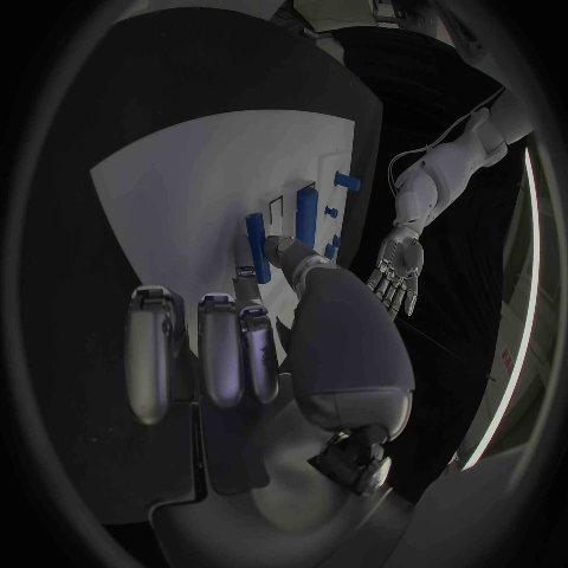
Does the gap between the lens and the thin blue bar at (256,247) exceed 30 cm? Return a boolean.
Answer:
False
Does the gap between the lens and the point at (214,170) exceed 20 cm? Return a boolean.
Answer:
False
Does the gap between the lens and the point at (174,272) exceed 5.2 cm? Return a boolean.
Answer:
True
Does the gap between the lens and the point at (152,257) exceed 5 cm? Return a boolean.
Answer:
True
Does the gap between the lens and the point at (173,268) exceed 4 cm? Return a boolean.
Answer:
True
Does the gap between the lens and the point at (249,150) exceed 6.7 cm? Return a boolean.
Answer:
True
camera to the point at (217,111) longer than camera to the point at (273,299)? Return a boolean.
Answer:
False
